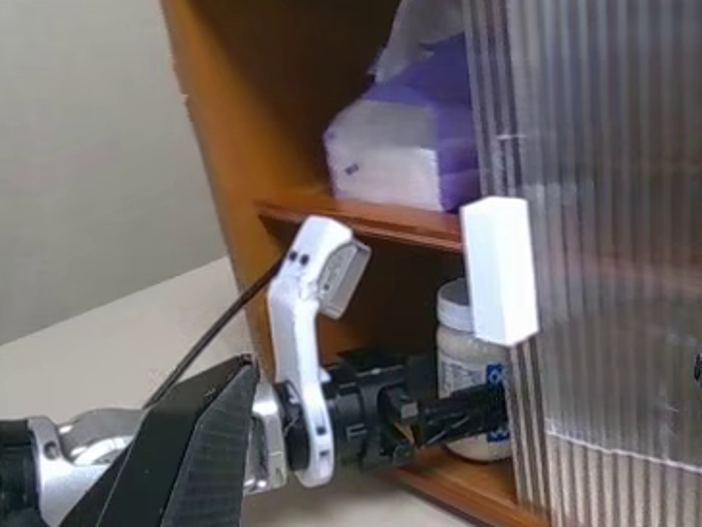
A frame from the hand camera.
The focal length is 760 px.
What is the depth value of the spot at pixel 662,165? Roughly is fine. 24 cm
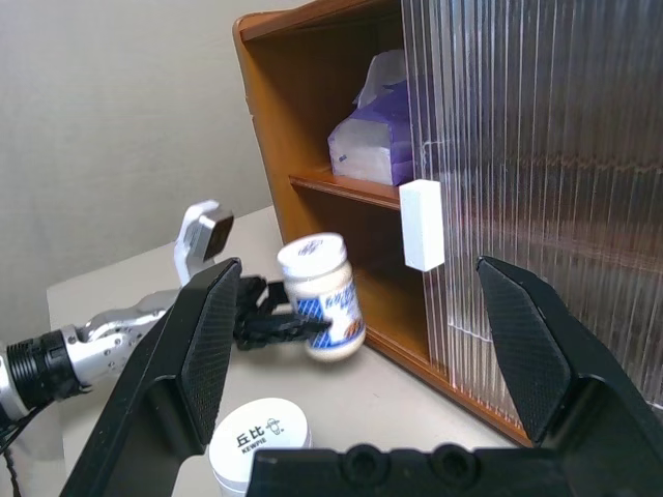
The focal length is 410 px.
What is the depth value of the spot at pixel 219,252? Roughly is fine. 36 cm
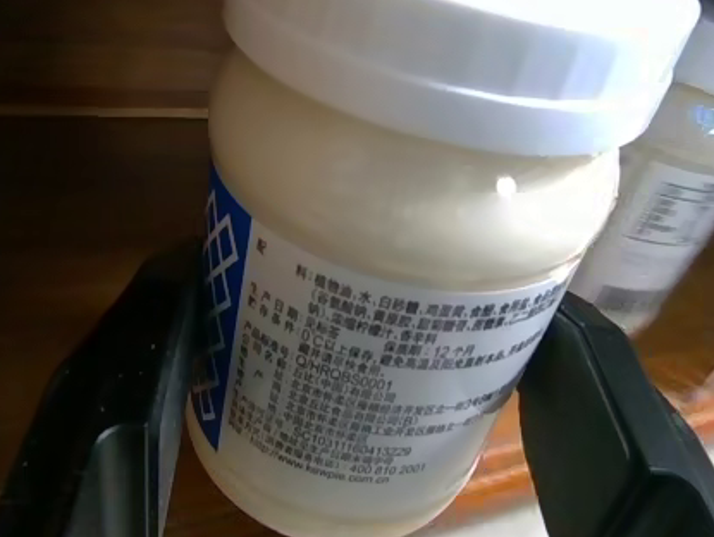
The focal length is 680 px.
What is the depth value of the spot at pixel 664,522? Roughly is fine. 7 cm
